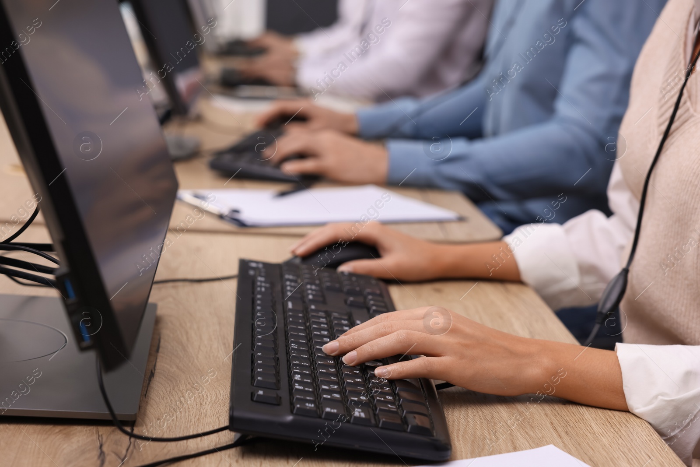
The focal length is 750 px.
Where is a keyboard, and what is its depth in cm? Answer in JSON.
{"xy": [318, 377], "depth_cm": 57.7}
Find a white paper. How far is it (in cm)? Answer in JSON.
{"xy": [323, 206], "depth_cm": 93.5}
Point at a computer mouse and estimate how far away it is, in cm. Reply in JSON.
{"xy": [337, 255], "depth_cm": 78.2}
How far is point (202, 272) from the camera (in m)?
0.754
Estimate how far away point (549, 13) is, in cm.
111.0
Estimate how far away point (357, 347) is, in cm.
60.3
